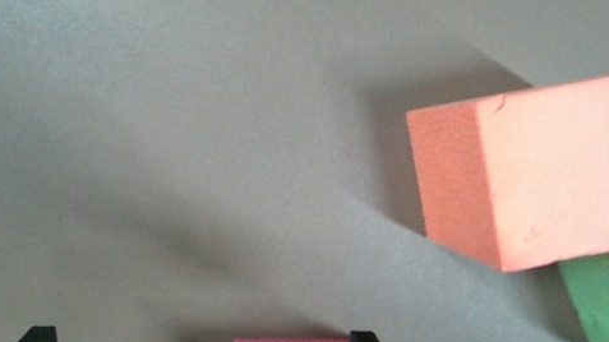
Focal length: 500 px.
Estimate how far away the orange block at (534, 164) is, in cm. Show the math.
True span ≈ 5.8 cm
Edges: (522, 91), (552, 262)
Span in the image = sqrt((552 - 522)^2 + (262 - 91)^2) = 174 px
Depth = focal length * true span / span in the image = 500 * 5.8 / 174 = 16.7 cm
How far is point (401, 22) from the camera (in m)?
0.22
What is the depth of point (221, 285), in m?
0.22
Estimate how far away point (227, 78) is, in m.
0.22
